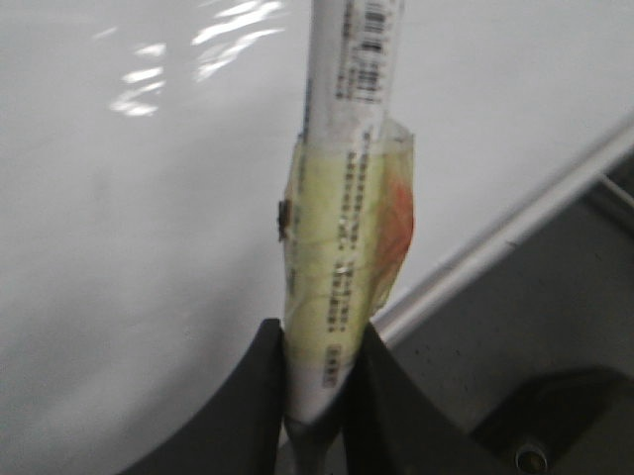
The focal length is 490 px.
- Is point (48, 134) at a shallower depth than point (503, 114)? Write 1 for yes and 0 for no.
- 1
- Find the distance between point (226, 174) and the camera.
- roughly 7.0 inches
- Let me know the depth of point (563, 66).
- roughly 9.4 inches
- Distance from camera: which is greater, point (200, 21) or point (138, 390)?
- point (138, 390)
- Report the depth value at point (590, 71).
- roughly 9.7 inches
